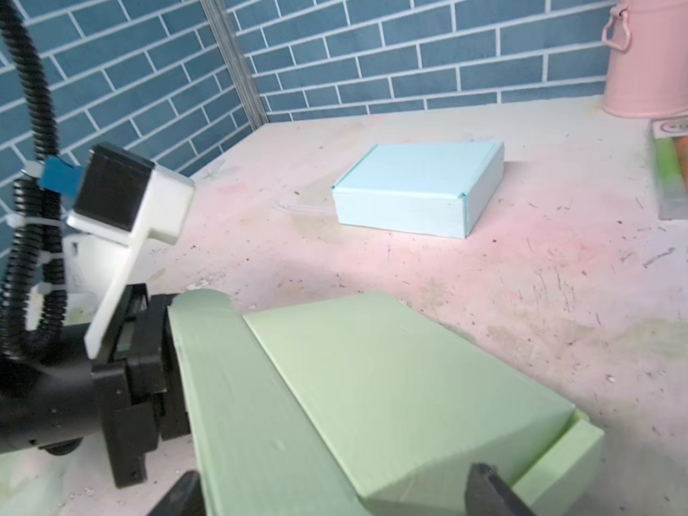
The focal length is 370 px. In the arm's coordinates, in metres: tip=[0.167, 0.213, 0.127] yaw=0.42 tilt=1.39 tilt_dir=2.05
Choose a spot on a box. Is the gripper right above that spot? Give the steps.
Box: at (392, 386)
Where the gripper would land: below the picture
Offset right in the picture ≈ 0.016 m
Offset up in the picture ≈ 0.056 m
Picture right, in the arm's axes = (cos(yaw), sin(yaw)) = (cos(0.42), sin(0.42)) = (0.913, 0.408)
Picture up, in the arm's axes = (-sin(yaw), cos(yaw)) = (-0.408, 0.913)
Move = offset right * picture right + offset up * picture up = 0.016 * (0.913, 0.408) + 0.056 * (-0.408, 0.913) = (-0.008, 0.058) m
Goal = tip + move = (0.167, 0.213) + (-0.008, 0.058) = (0.159, 0.271) m
Distance to move = sqrt((-0.008)^2 + 0.058^2) = 0.059 m
Lined up (within 0.02 m)? 0.059 >= 0.02, so no
